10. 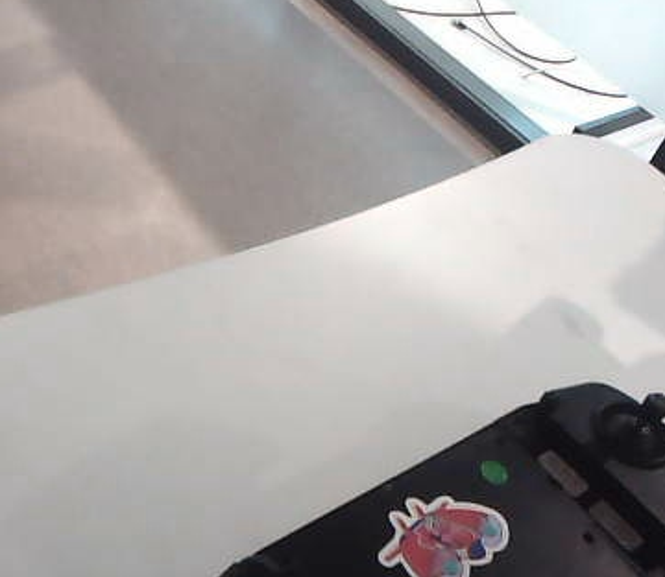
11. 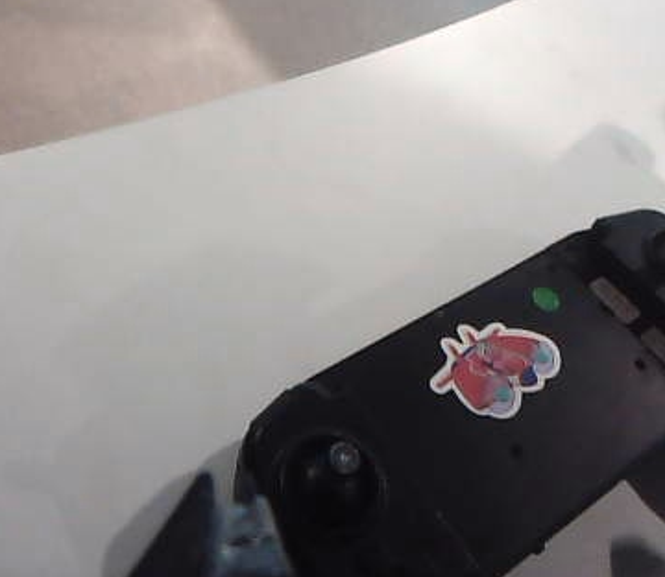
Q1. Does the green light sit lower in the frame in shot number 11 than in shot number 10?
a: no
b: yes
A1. a

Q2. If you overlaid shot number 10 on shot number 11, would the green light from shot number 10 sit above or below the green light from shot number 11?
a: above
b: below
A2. b

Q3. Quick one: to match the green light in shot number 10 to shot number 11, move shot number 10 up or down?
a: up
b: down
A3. a

